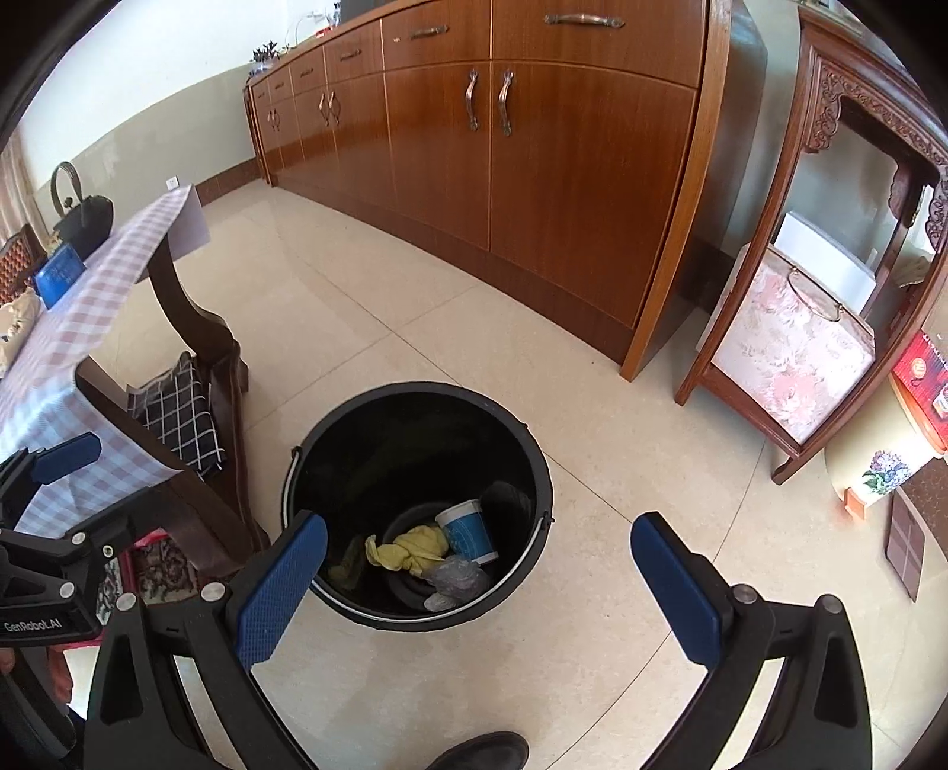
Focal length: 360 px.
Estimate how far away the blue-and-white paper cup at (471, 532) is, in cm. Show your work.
Real size ≈ 5.3 cm
Edge pixels: (448, 541), (486, 528)
Size in pixels = √((486 - 448)² + (541 - 528)²) = 40 px
Depth = focal length × real size / size in pixels = 360 × 5.3 / 40 = 47.7 cm
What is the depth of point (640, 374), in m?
0.708
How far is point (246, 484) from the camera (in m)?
0.472
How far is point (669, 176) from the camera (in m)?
0.394
